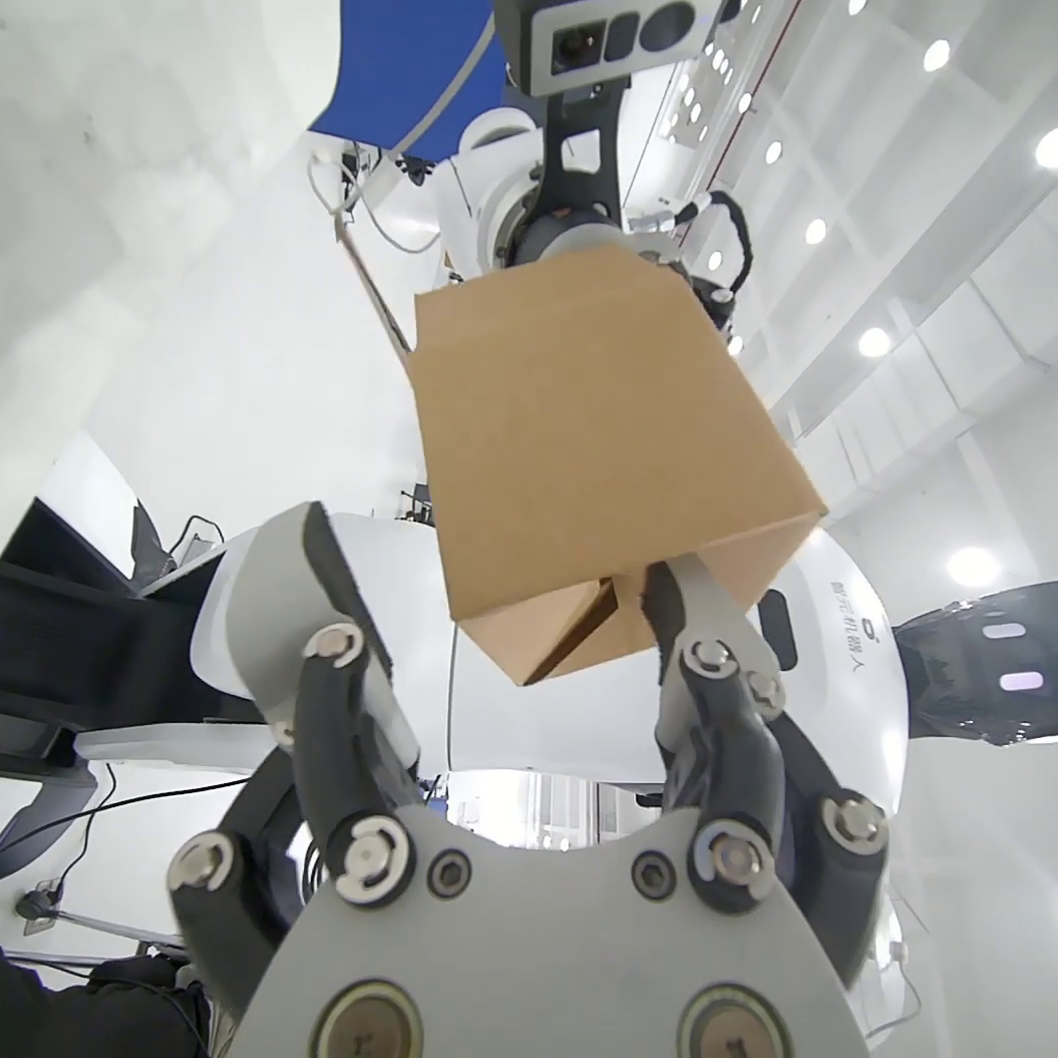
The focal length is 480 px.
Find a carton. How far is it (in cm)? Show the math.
Pixel: (587, 430)
Edges: (433, 502), (757, 396)
Apparent size = √((757 − 433)² + (502 − 396)²) = 341 px
Physical size ≈ 8.4 cm
Depth = focal length × physical size / apparent size = 480 × 8.4 / 341 = 11.8 cm
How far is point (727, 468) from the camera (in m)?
0.11
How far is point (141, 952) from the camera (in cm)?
81.1
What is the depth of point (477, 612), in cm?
10.4
